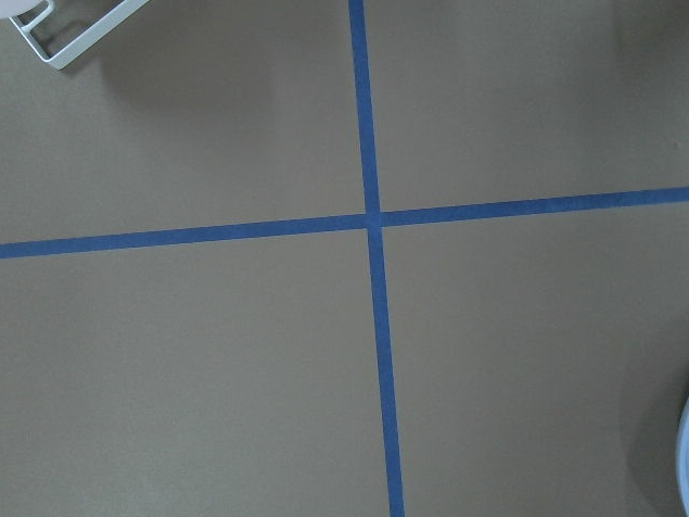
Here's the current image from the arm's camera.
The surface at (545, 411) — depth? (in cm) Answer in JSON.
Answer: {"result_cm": 34.0}
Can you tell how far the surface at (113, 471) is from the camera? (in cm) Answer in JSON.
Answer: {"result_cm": 34.7}
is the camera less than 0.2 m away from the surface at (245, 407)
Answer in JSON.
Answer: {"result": false}
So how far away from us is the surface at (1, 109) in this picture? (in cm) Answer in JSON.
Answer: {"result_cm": 34.2}
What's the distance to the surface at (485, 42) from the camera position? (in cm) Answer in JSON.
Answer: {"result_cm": 33.5}
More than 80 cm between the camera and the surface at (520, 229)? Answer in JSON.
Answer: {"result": false}
